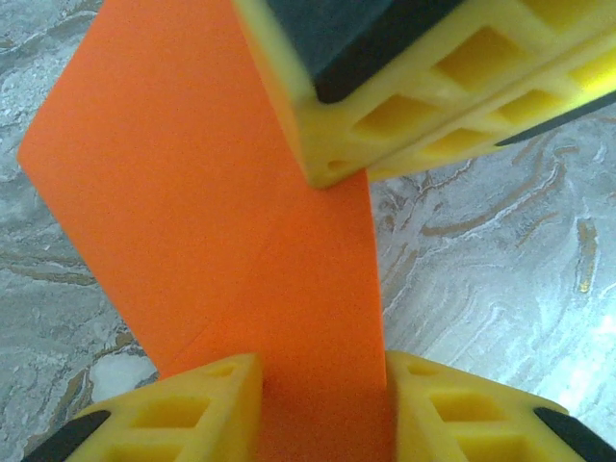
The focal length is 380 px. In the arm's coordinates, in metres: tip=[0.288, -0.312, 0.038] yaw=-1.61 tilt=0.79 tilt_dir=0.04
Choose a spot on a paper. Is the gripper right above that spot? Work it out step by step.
Paper: at (221, 241)
Going straight down, the gripper lands at: (318, 373)
Offset right in the picture ≈ -0.026 m
Offset up in the picture ≈ 0.033 m
Picture right, in the arm's axes = (cos(yaw), sin(yaw)) = (cos(-1.61), sin(-1.61)) = (-0.039, -0.999)
Picture up, in the arm's axes = (-sin(yaw), cos(yaw)) = (0.999, -0.039)
Move = offset right * picture right + offset up * picture up = -0.026 * (-0.039, -0.999) + 0.033 * (0.999, -0.039) = (0.034, 0.025) m
New position = tip + move = (0.288, -0.312) + (0.034, 0.025) = (0.322, -0.287) m
Distance to move = sqrt(0.034^2 + 0.025^2) = 0.042 m
Lined up (within 0.02 m)? 0.042 >= 0.02, so no
